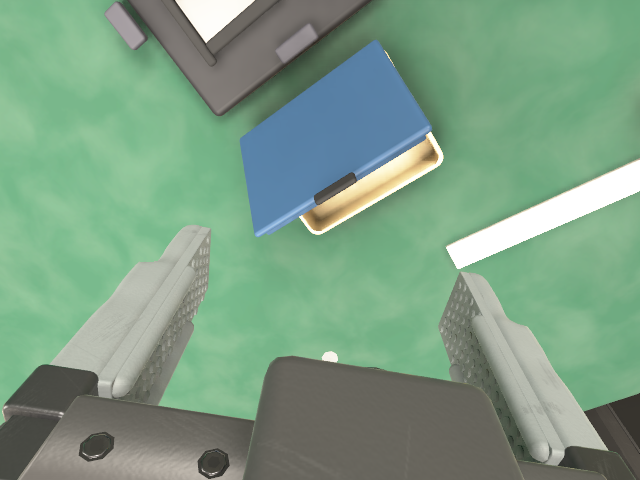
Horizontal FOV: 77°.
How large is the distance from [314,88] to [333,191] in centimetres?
7.8

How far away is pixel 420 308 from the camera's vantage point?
1.065ft

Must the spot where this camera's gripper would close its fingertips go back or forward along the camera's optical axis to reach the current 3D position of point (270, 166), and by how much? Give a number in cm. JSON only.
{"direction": "forward", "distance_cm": 5.8}

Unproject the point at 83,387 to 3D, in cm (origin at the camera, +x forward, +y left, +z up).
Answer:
(7.9, 4.7, -2.9)

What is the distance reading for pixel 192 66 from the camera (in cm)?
24.5

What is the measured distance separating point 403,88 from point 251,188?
92mm

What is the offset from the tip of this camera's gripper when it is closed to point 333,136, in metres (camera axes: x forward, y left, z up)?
(0.041, -0.002, 0.067)

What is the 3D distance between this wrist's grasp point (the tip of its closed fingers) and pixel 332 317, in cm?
18.5

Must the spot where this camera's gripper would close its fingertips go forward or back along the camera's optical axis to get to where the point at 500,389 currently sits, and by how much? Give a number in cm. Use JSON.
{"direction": "back", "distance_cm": 5.0}

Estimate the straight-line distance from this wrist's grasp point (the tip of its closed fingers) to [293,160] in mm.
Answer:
78

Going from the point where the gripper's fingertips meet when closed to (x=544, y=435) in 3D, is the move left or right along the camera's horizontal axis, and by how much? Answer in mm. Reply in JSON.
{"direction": "right", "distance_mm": 47}

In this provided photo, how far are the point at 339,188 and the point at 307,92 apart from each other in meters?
0.08

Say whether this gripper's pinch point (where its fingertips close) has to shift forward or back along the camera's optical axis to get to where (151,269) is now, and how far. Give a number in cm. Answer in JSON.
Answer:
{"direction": "back", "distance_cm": 4.0}

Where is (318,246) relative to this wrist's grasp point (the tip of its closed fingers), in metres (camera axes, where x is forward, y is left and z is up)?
(0.148, 0.005, 0.011)

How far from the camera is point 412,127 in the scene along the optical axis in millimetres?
173

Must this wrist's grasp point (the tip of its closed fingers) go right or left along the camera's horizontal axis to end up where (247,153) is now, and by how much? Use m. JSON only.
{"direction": "left", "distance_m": 0.046}

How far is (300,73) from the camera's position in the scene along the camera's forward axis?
9.84 inches

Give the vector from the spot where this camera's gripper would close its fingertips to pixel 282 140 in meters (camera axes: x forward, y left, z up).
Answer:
(0.062, 0.025, 0.070)

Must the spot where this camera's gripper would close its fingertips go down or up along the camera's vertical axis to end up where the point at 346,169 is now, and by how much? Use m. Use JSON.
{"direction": "up", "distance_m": 0.048}

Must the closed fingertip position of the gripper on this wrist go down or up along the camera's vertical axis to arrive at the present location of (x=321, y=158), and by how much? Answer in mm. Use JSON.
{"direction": "up", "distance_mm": 56}
